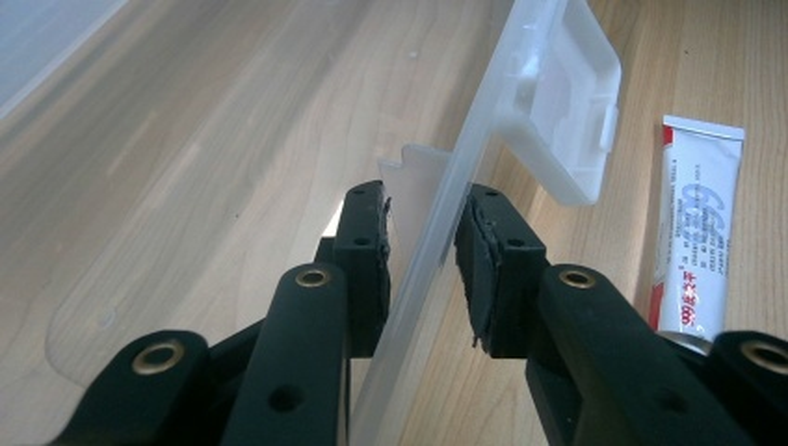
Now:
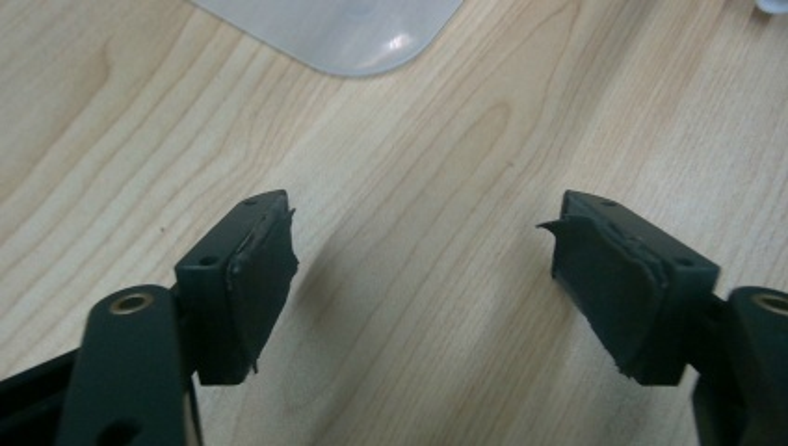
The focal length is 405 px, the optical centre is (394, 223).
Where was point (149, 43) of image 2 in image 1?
out of view
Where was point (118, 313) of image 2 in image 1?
on the gripper
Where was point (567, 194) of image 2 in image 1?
on the gripper
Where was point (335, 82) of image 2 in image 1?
out of view
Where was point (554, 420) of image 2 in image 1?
out of view
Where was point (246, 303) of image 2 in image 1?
on the gripper
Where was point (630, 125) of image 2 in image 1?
out of view
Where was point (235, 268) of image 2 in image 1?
on the gripper
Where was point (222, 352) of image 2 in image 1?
on the gripper
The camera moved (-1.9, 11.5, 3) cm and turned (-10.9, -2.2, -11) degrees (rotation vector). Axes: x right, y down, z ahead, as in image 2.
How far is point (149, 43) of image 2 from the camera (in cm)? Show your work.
Same point in image 1: out of view, so can't triangulate
Estimated depth ≈ 14.0 cm
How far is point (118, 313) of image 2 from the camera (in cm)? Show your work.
Same point in image 1: it moves with the camera, so can't triangulate
Estimated depth ≈ 6.2 cm
